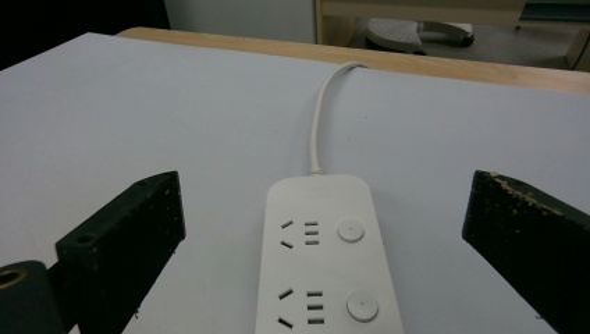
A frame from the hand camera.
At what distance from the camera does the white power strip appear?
15.6 cm

